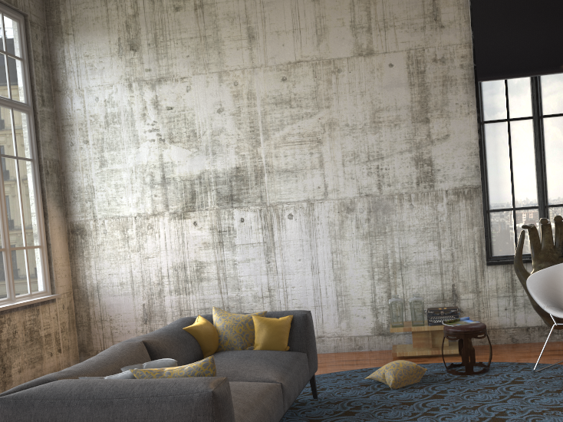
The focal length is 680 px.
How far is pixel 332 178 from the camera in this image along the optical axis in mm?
8187

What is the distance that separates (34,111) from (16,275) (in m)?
2.05

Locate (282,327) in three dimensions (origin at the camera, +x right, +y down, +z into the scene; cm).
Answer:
(1, 97, 564)

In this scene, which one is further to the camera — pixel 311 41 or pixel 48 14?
pixel 48 14

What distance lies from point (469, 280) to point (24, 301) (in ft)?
16.7

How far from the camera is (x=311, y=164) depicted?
8231 millimetres

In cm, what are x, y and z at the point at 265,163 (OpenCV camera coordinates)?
(-20, -58, 834)

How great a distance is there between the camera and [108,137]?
8.70m

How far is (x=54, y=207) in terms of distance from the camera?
28.1 feet

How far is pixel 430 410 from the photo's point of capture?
211 inches

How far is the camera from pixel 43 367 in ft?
26.0

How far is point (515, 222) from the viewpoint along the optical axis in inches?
310

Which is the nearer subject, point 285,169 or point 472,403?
point 472,403

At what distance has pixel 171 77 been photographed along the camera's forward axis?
8.56m

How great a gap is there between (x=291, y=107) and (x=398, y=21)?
158 centimetres

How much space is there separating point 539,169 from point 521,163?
22 centimetres

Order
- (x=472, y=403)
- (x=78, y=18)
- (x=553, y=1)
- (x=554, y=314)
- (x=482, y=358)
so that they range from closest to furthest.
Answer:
1. (x=472, y=403)
2. (x=554, y=314)
3. (x=482, y=358)
4. (x=553, y=1)
5. (x=78, y=18)

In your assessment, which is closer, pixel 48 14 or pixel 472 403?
pixel 472 403

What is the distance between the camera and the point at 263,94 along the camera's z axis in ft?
27.4

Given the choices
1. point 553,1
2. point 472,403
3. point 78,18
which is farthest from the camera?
point 78,18

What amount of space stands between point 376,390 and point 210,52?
459cm

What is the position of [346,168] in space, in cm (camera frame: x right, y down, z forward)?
(78, -51, 816)

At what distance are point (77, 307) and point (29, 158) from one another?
1.96 meters
